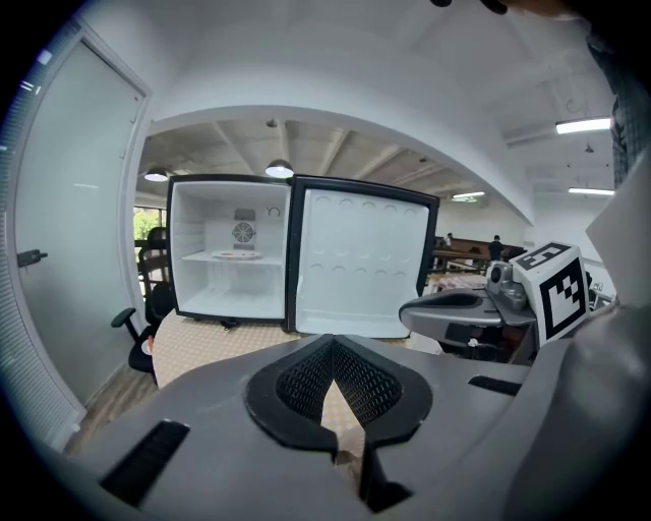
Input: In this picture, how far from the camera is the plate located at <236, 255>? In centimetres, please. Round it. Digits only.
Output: 46
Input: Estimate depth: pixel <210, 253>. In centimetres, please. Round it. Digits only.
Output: 51
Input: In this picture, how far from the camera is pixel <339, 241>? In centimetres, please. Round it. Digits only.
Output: 40
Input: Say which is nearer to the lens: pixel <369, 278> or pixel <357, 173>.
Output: pixel <369, 278>
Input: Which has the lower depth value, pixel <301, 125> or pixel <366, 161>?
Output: pixel <301, 125>
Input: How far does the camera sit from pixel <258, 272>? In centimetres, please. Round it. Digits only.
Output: 63
